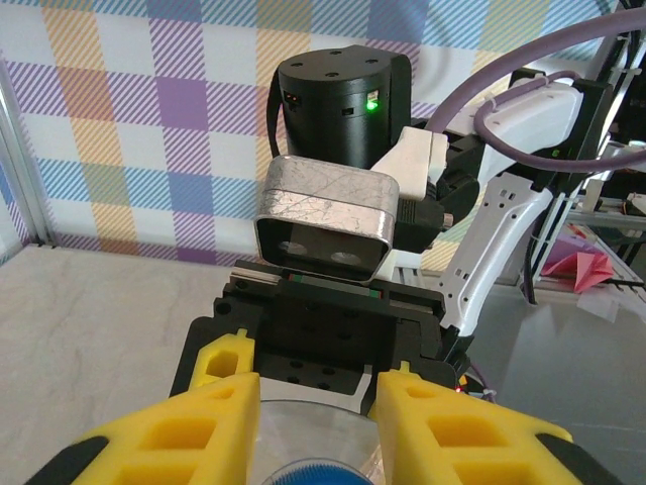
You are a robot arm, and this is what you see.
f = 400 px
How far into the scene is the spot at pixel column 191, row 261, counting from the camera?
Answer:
882 mm
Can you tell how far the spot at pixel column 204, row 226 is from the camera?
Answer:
832 mm
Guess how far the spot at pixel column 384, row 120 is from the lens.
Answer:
199 mm
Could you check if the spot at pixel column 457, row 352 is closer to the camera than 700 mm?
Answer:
Yes
